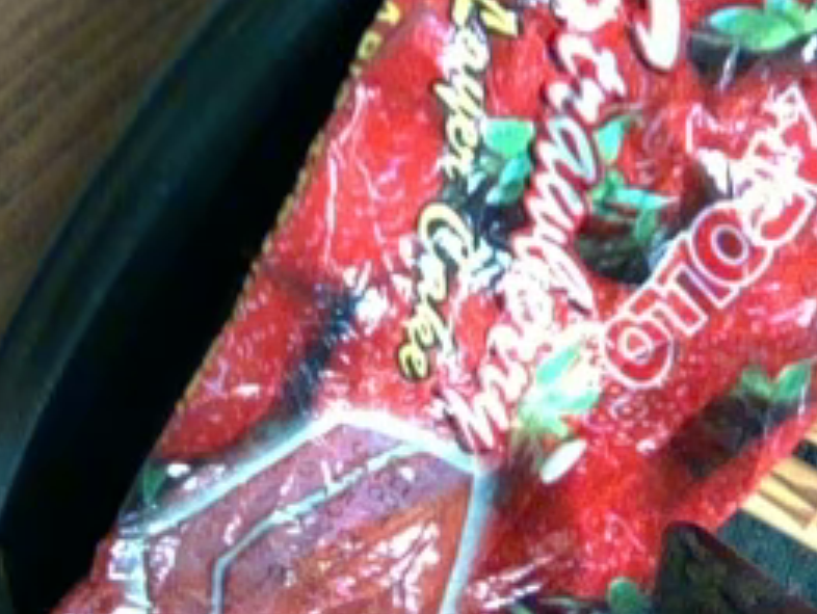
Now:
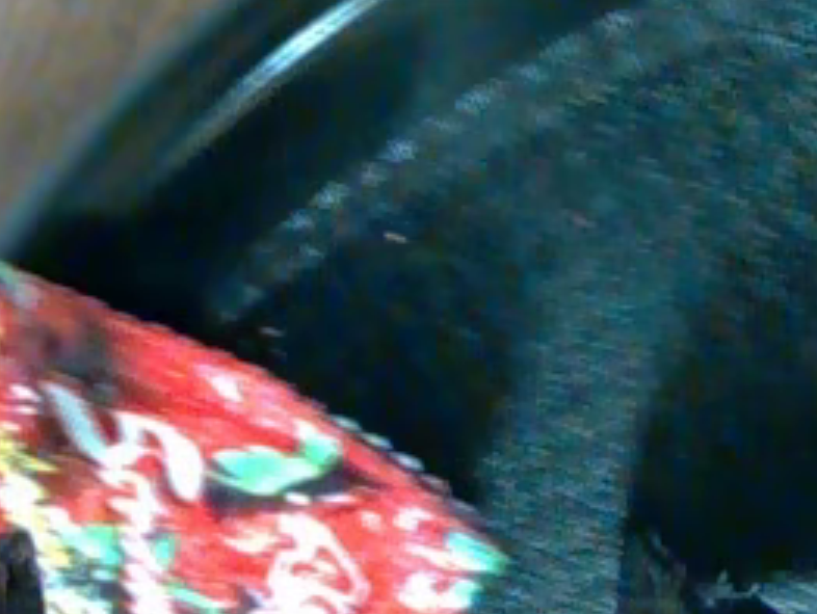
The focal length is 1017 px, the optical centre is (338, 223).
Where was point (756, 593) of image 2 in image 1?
on the gripper
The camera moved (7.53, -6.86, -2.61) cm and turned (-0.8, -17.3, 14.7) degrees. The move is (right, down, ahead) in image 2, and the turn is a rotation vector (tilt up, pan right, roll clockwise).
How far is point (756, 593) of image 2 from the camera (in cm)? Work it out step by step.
In image 1: it moves with the camera, so can't triangulate
Depth by eye: about 9.5 cm
